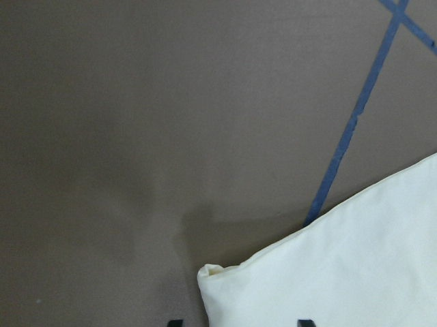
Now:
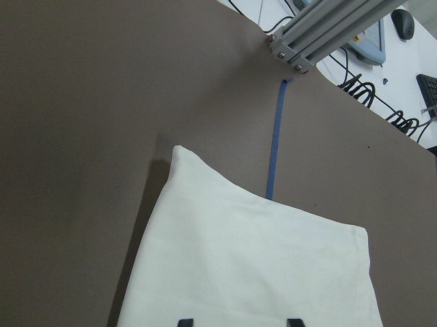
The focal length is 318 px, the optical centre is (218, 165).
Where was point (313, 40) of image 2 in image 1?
out of view
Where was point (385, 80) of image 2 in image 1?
out of view
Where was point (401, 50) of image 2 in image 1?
out of view
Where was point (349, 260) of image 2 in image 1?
out of view
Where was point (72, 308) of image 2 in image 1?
out of view
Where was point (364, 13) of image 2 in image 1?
out of view
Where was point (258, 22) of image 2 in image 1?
out of view
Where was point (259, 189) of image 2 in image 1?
out of view
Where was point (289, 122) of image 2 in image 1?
out of view
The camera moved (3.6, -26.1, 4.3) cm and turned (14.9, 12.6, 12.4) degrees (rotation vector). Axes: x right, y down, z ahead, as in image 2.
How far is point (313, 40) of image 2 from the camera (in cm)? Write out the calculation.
In image 1: out of view, so can't triangulate
Depth by eye ≈ 40.4 cm
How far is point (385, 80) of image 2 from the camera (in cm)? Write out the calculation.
In image 1: out of view, so can't triangulate
Depth by eye ≈ 84.5 cm
